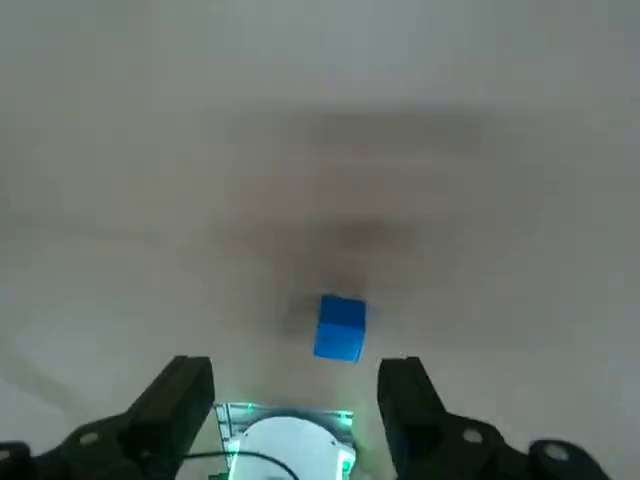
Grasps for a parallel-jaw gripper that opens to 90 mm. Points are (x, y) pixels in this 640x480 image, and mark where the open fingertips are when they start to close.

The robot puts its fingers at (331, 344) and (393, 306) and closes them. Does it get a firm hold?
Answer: No

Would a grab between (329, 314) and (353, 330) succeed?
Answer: No

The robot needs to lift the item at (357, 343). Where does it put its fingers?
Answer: [[308, 319], [373, 328]]

